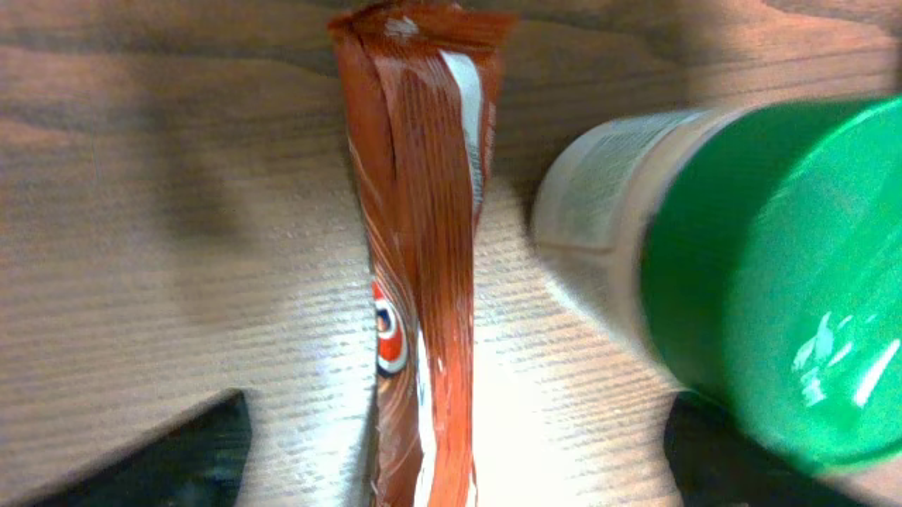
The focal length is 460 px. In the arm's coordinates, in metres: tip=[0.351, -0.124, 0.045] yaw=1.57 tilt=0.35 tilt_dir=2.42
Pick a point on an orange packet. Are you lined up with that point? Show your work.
Orange packet: pixel (417, 57)
Going straight down, the gripper lands at: (432, 377)
Offset right in the image ≈ -0.002 m
Offset up in the image ≈ 0.075 m
Image right, in the arm's axes = (cos(yaw), sin(yaw)) = (cos(1.57), sin(1.57)) = (0.001, 1.000)
Image up, in the arm's axes = (-sin(yaw), cos(yaw)) = (-1.000, 0.001)
Move = offset right × image right + offset up × image up = -0.002 × (0.001, 1.000) + 0.075 × (-1.000, 0.001) = (-0.075, -0.002) m
Goal = tip + move = (0.351, -0.124) + (-0.075, -0.002) = (0.276, -0.126) m
Length of the move = √((-0.075)² + (-0.002)²) = 0.075 m
Lined up (within 0.02 m)? 0.075 ≥ 0.02, so no
